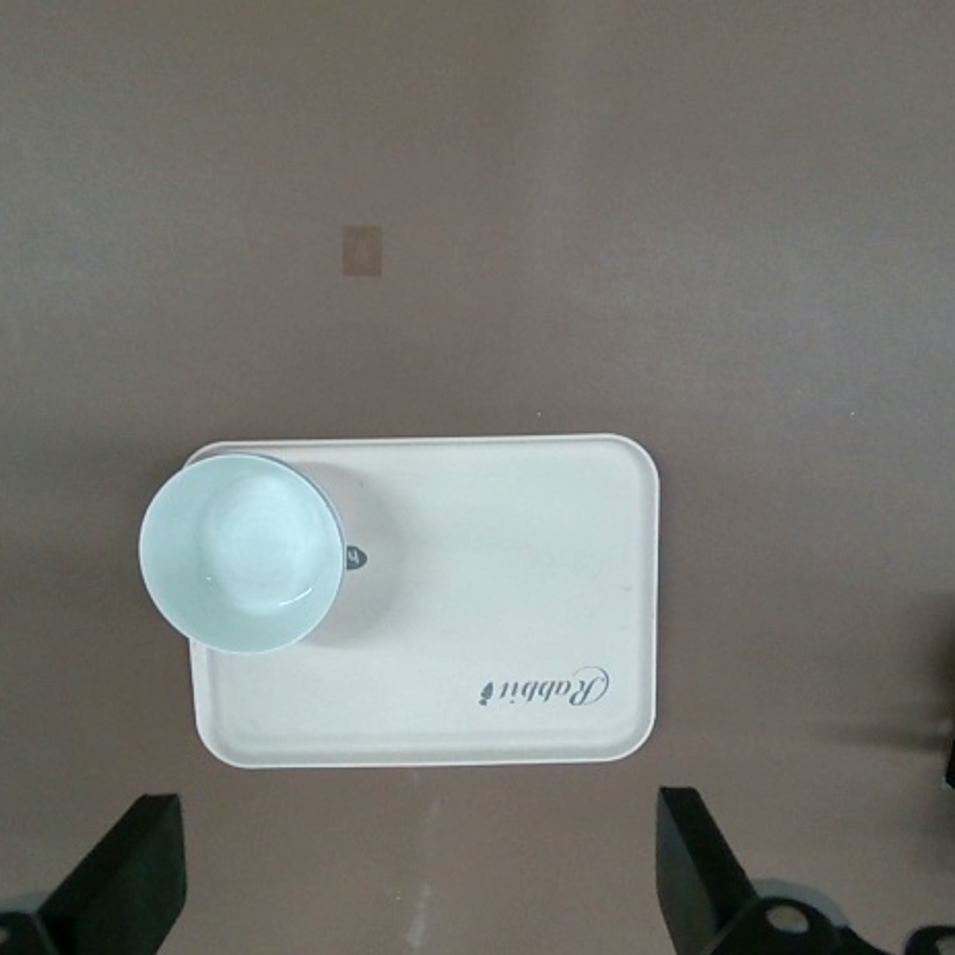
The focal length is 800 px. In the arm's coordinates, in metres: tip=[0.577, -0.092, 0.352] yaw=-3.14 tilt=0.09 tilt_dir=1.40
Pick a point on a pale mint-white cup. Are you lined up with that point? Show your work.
Pale mint-white cup: at (242, 541)
Going straight down, the gripper lands at: (467, 502)
Gap right in the picture ≈ -0.142 m
Gap up in the picture ≈ -0.020 m
Picture right, in the arm's axes = (cos(yaw), sin(yaw)) = (cos(-3.14), sin(-3.14)) = (-1.000, -0.002)
Picture up, in the arm's axes = (-sin(yaw), cos(yaw)) = (0.002, -1.000)
Move = gap right × picture right + gap up × picture up = -0.142 × (-1.000, -0.002) + (-0.020) × (0.002, -1.000) = (0.142, 0.020) m
Target = tip + move = (0.577, -0.092) + (0.142, 0.020) = (0.719, -0.072) m
Distance to move = √(0.142² + 0.020²) = 0.143 m
Lined up (within 0.02 m)? 0.143 ≥ 0.02, so no
